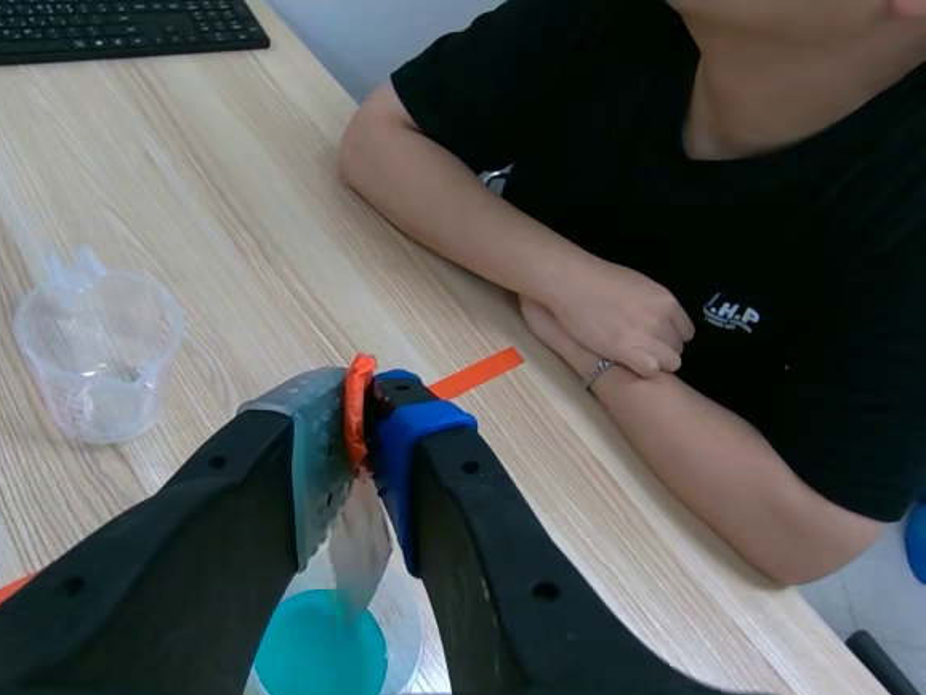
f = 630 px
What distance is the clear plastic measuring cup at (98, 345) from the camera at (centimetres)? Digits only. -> 46.0
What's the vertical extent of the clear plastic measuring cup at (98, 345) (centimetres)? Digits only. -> 8.9
